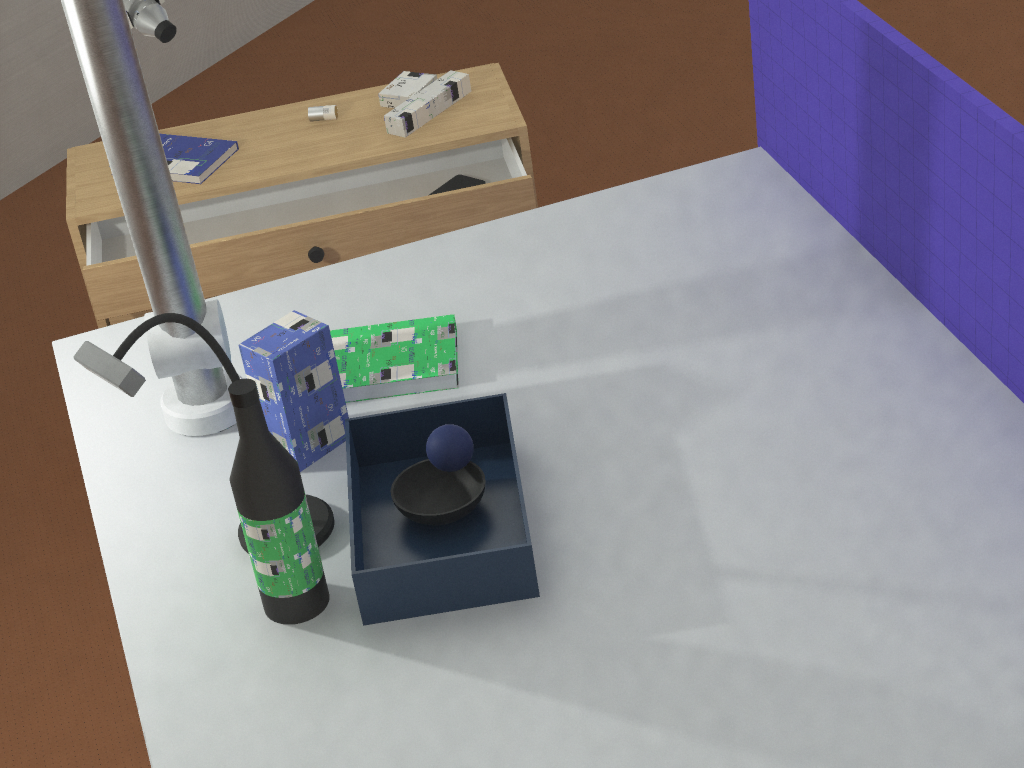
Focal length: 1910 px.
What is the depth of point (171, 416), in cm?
247.6
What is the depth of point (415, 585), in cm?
210.8
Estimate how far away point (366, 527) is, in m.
2.274
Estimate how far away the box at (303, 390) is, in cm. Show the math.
Physical size ≈ 18.1 cm
Edges: (275, 322), (329, 451)
Apparent size = √((329 − 275)² + (451 − 322)²) = 140 px
Depth = focal length × physical size ÷ apparent size = 1910 × 18.1 ÷ 140 = 246.9 cm
